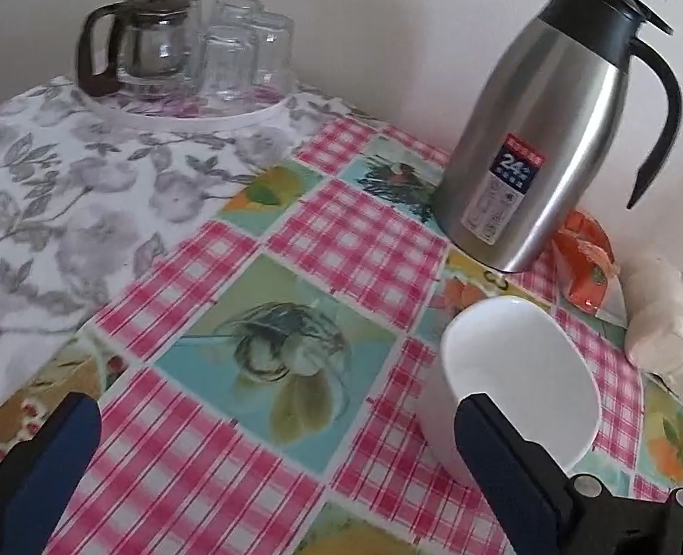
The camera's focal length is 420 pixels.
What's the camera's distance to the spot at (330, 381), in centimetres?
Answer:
Estimated at 25.2 cm.
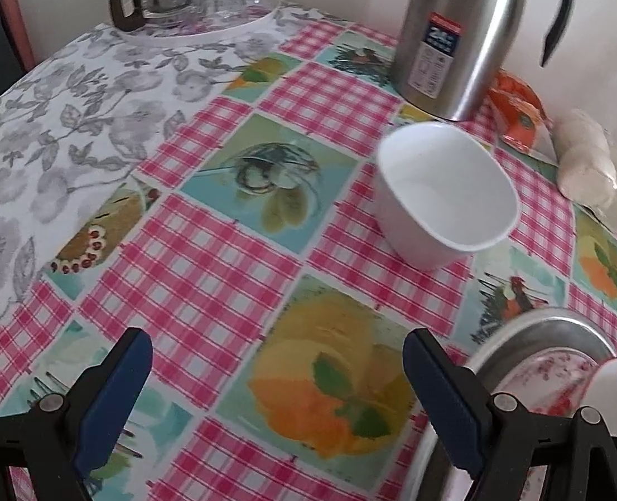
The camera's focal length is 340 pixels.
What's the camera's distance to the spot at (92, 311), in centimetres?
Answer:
Estimated at 21.1 cm.
